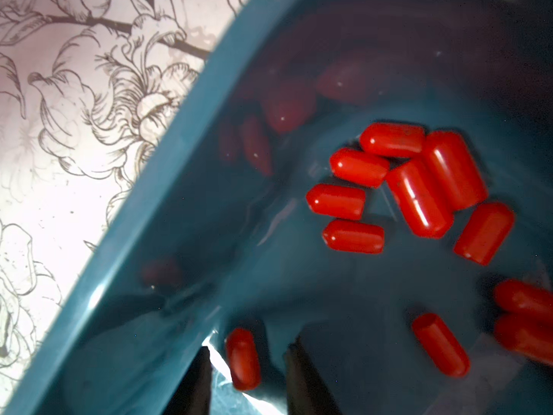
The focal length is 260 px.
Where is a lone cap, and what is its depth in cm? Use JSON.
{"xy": [243, 358], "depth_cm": 9.3}
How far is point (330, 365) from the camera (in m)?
0.094
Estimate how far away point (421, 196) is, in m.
0.079
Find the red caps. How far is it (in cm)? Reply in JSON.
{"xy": [417, 180], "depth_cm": 7.9}
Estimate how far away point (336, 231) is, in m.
0.087
